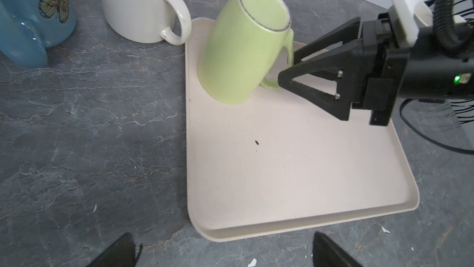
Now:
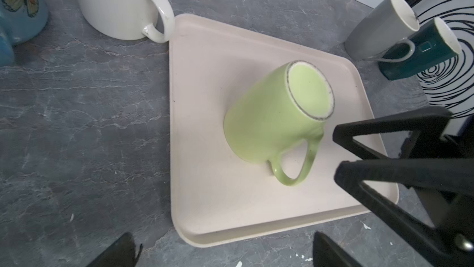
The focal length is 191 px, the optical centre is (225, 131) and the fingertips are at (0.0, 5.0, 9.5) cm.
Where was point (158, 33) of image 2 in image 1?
[175, 36]
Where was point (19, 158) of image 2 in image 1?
[49, 152]
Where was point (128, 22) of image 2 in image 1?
[147, 26]
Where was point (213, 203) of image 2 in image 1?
[227, 199]
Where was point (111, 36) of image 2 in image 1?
[132, 40]
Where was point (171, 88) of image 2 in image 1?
[187, 87]
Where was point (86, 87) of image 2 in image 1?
[109, 87]
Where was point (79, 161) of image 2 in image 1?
[102, 156]
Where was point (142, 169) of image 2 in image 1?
[159, 165]
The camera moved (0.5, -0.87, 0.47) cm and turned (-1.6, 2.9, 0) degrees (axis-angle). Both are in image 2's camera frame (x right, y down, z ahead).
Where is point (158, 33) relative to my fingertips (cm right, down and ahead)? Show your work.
Same point in image 1: (175, 36)
Lens distortion: small
Without the rotation = (175, 36) rotated by (1.6, -2.9, 0) degrees = (164, 28)
Disparity in x = 164 - 158 = 6 px, too small to triangulate
Depth by eye ≈ 22.3 cm
Right of the camera ≈ -7.8 cm
Down from the camera ≈ -10.7 cm
Offset = (right, down, depth) - fingertips = (-7.8, -10.7, 22.3) - (0.0, 5.0, 9.5) = (-7.8, -15.7, 12.8) cm
Between the fingers? no
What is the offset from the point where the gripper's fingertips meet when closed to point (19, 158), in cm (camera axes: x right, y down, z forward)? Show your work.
Same point in image 1: (49, 152)
Lens distortion: small
Without the rotation = (49, 152) rotated by (1.6, -2.9, 0) degrees = (31, 148)
Disparity in x = 31 - 19 = 12 px
Pixels from centre = 31 - 225 = -194 px
Depth = (focal length * move right - pixels from centre * move ahead) / disparity = (191 * 0.5 - (-194) * 0.47) / 12 = (95.5 - (-91.18)) / 12 = 186.68 / 12 = 15.6 cm
Right of the camera = (x - centre x) * depth / focal length = (19 - 225) * 15.6 / 191 = -16.8 cm
Down from the camera = (y - centre y) * depth / focal length = (158 - 131) * 15.6 / 191 = 2.2 cm
Offset = (right, down, depth) - fingertips = (-16.8, 2.2, 15.6) - (0.0, 5.0, 9.5) = (-16.8, -2.8, 6.1) cm
Between the fingers? no
